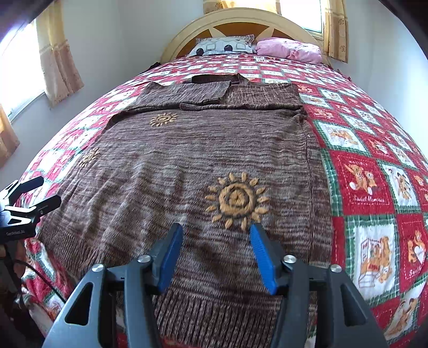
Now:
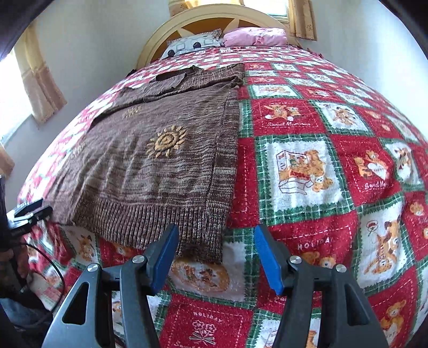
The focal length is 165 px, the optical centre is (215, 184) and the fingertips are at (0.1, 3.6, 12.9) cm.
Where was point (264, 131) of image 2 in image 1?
[351, 209]
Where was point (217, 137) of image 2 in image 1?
[312, 215]
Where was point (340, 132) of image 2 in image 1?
[402, 210]
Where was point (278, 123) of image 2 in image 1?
[361, 196]
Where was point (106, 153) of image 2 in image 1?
[136, 190]
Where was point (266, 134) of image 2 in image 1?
[354, 213]
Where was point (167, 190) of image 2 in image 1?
[249, 287]
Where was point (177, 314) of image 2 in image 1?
out of view
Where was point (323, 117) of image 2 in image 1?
[392, 190]
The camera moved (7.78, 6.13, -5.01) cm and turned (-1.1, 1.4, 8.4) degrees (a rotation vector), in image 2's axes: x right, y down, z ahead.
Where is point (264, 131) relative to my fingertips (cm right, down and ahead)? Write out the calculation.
Match in image 1: (351, 209)
Lens distortion: too large to triangulate
Estimated depth ~ 17.1 cm
Right of the camera ~ 5.4 cm
Down from the camera ~ -5.8 cm
Offset = (right, down, depth) - fingertips = (5.4, -5.8, 17.1) - (0.1, 3.6, 12.9) = (5.3, -9.4, 4.2) cm
Between the fingers? no
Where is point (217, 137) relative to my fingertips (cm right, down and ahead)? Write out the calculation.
Match in image 1: (312, 215)
Lens distortion: too large to triangulate
Estimated depth ~ 17.0 cm
Right of the camera ~ 0.2 cm
Down from the camera ~ -5.0 cm
Offset = (right, down, depth) - fingertips = (0.2, -5.0, 17.0) - (0.1, 3.6, 12.9) = (0.1, -8.6, 4.1) cm
Between the fingers? no
